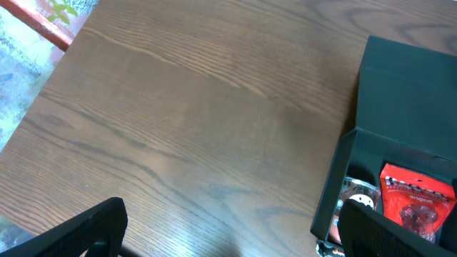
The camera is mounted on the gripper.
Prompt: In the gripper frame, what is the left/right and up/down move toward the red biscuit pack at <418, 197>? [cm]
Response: right 30.3 cm / down 18.9 cm

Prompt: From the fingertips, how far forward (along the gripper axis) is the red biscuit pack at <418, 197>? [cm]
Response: 21.3 cm

